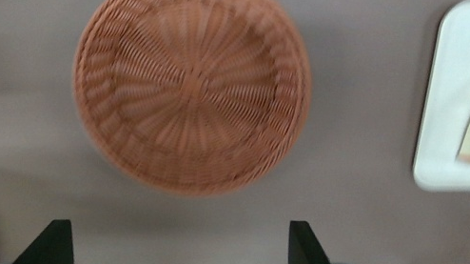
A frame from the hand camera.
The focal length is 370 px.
Q1. Based on the wrist camera, what up or down move of the end effector aligns it with the empty basket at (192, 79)?
A) down: 1.3 in
B) up: 1.3 in
A1. B)

Q2. How far forward must the end effector still travel before its fingertips draw even with the empty basket?
A) 13.4 in
B) 7.1 in
A2. A)

